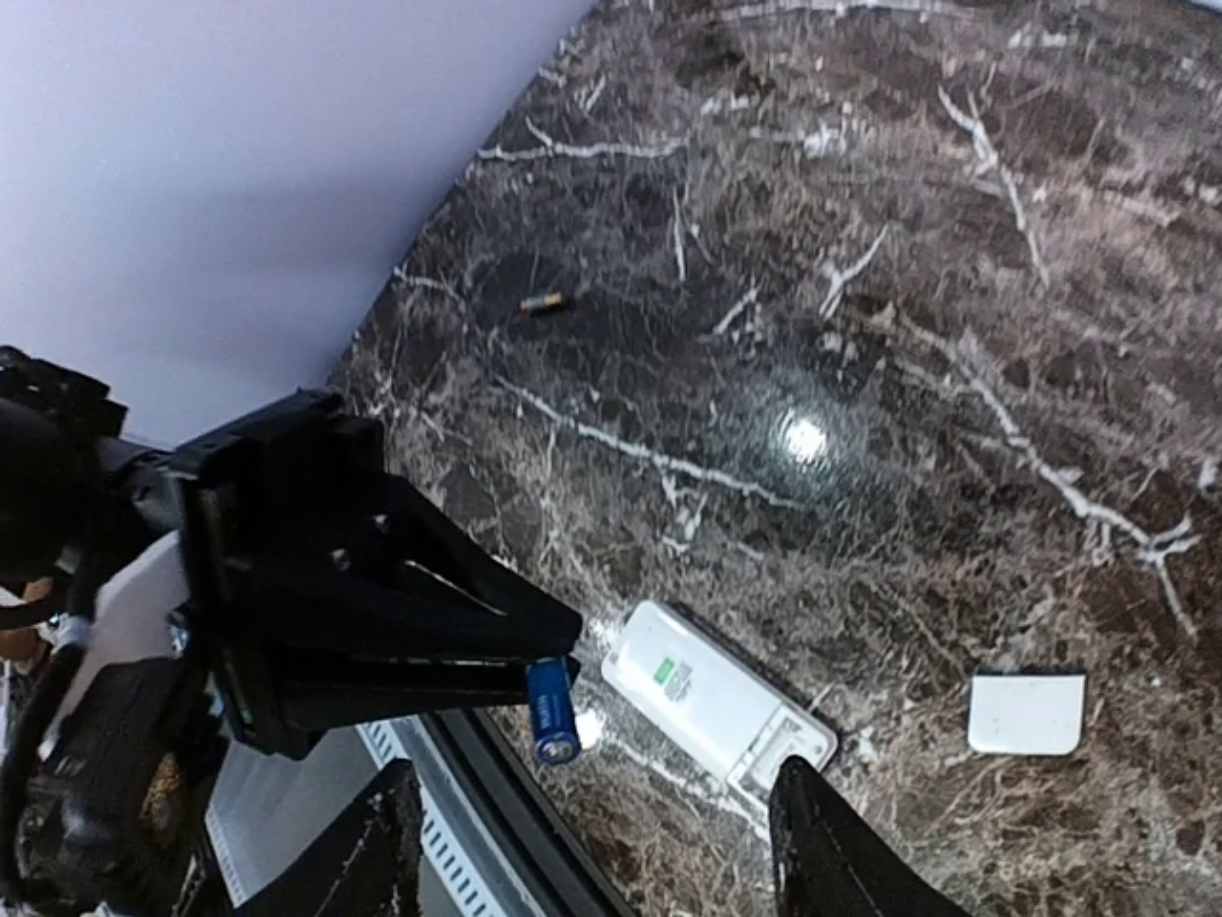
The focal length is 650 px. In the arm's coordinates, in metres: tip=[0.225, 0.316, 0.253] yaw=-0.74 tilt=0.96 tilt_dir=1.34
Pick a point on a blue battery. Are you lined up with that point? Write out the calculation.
Blue battery: pixel (548, 686)
Going straight down, the gripper lands at: (887, 707)
Gap right in the image ≈ -0.039 m
Gap up in the image ≈ 0.017 m
Image right, in the arm's axes = (cos(yaw), sin(yaw)) = (cos(-0.74), sin(-0.74)) = (0.738, -0.674)
Image up, in the arm's axes = (-sin(yaw), cos(yaw)) = (0.674, 0.738)
Move = gap right × image right + gap up × image up = -0.039 × (0.738, -0.674) + 0.017 × (0.674, 0.738) = (-0.017, 0.039) m
Goal = tip + move = (0.225, 0.316) + (-0.017, 0.039) = (0.208, 0.355) m
Length of the move = √((-0.017)² + 0.039²) = 0.043 m
Lined up (within 0.02 m)? 0.043 ≥ 0.02, so no
